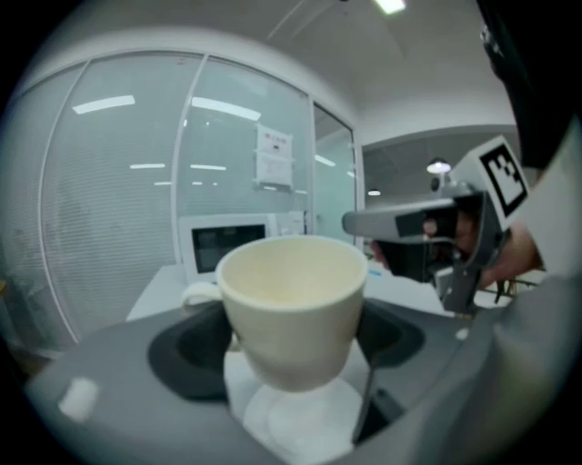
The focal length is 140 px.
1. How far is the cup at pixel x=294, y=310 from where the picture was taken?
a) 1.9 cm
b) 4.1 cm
b)
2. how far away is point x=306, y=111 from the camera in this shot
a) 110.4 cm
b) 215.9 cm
a)
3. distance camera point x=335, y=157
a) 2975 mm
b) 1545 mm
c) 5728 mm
b)
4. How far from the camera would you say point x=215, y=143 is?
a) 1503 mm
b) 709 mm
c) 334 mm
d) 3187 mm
b)
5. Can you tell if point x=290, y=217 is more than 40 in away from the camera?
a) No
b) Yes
a)
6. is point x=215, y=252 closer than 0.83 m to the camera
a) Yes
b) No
a)
